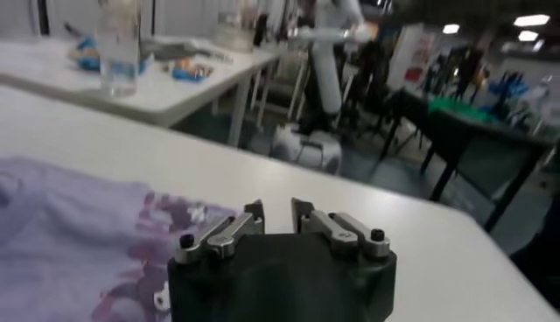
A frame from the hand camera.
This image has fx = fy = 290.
the shirt at (80, 236) depth value:
24.8 cm.
depth of the spot at (455, 263):
36.5 cm.
the spot at (19, 233) distance to camera:
23.7 cm.
the shirt at (80, 236) ↔ the spot at (516, 29) distance:
797.9 cm.
the spot at (516, 29)/the spot at (420, 198) closer to camera:
The spot at (420, 198).
the spot at (345, 144) range from camera:
331.2 cm.
depth reading for the spot at (423, 257):
36.1 cm.
